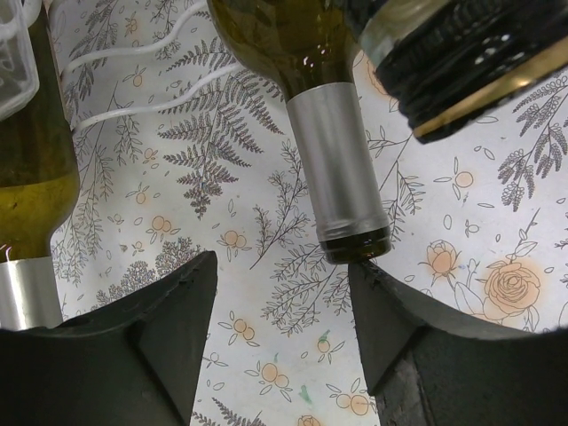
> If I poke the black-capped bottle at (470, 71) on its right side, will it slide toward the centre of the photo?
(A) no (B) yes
B
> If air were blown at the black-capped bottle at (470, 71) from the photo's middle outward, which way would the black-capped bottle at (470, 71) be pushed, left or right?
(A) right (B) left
A
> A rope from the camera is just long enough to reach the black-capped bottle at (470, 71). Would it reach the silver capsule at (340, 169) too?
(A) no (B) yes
A
